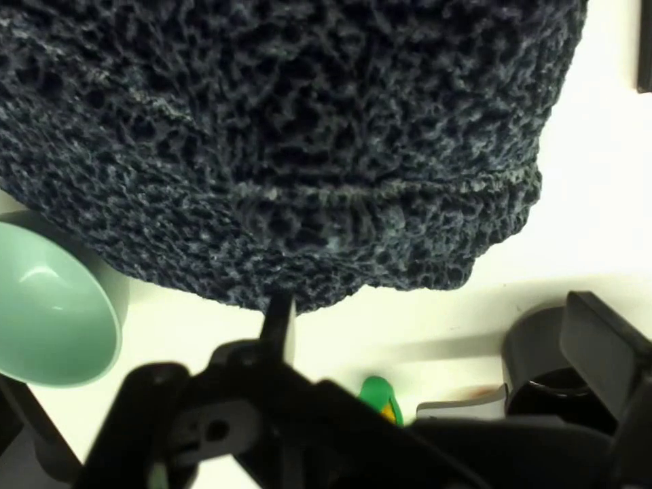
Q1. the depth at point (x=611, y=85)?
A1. 0.313m from the camera.

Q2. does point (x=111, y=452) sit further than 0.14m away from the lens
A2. Nope.

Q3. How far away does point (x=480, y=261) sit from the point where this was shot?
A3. 0.393m or so.

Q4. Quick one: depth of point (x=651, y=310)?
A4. 0.397m from the camera.

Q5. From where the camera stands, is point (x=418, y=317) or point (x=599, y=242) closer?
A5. point (x=599, y=242)

